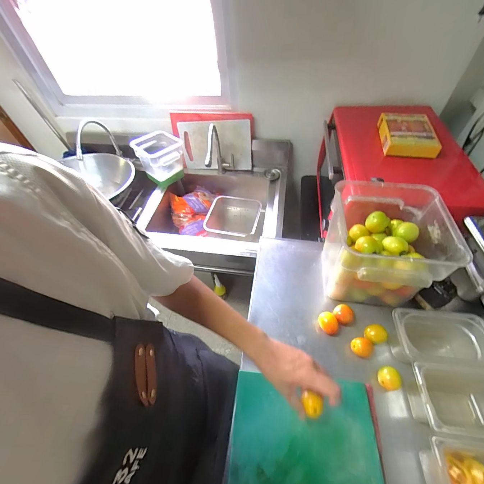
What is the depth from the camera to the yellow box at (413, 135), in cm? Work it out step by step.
Opposite edges: (379, 137), (437, 137)
Physical size parallel to the image plane: about 18.8 cm
Size in pixels = 437 - 379 = 58 px
Focal length: about 240 px
Depth = focal length * physical size / size in pixels = 240 * 18.8 / 58 = 77.8 cm
